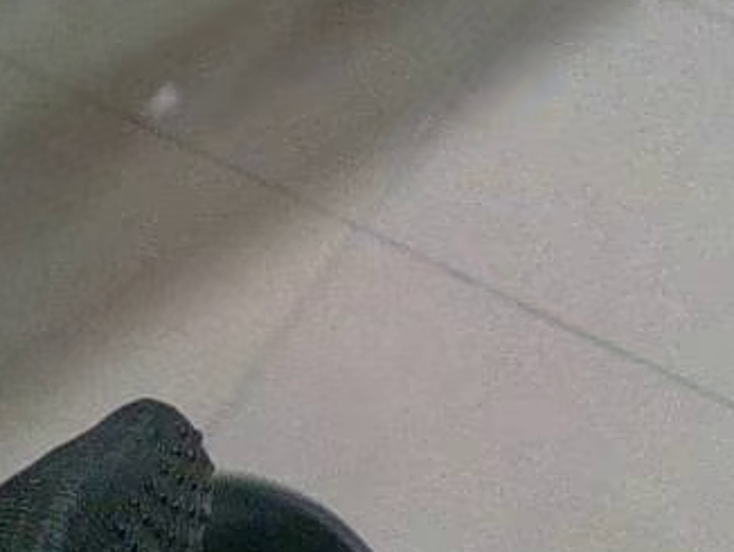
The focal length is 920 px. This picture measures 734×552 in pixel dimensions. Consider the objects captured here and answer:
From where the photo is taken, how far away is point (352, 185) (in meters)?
0.908

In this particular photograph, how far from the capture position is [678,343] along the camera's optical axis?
2.722 feet

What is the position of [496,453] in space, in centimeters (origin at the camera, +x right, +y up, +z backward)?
(11.1, -15.3, -77.4)

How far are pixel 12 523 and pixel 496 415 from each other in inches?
29.25

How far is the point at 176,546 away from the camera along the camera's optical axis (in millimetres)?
92

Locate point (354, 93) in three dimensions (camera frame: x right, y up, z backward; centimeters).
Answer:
(-1.1, 18.3, -95.6)

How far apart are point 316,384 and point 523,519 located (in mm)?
215

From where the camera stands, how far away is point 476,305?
2.789 ft

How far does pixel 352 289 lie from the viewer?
85.8 cm

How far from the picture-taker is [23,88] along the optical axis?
3.116 ft

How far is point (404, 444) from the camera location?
2.555 ft

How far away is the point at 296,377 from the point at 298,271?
106mm

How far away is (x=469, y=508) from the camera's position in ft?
2.440

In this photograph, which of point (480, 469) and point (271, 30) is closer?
point (480, 469)

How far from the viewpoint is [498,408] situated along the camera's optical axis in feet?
2.618

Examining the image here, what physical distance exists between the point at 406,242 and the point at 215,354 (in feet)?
0.683

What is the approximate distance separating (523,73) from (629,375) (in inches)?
13.66

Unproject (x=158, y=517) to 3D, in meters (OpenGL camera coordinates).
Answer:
(-0.020, -0.023, -0.087)

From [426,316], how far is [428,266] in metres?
0.052
